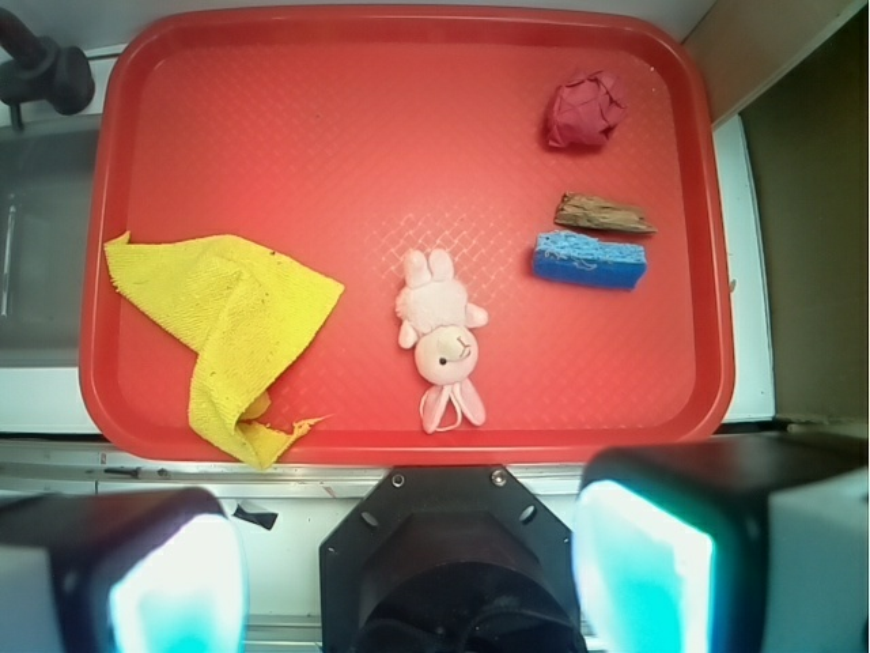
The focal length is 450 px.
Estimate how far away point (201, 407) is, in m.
0.26
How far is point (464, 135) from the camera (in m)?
0.30
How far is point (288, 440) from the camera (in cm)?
26.6
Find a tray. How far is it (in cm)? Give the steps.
Pixel: (408, 446)
Endpoints: (89, 236), (722, 236)
Apparent size = 722 - 89 = 633 px
Physical size ≈ 40.9 cm
Distance = focal length * physical size / apparent size = 450 * 40.9 / 633 = 29.1 cm
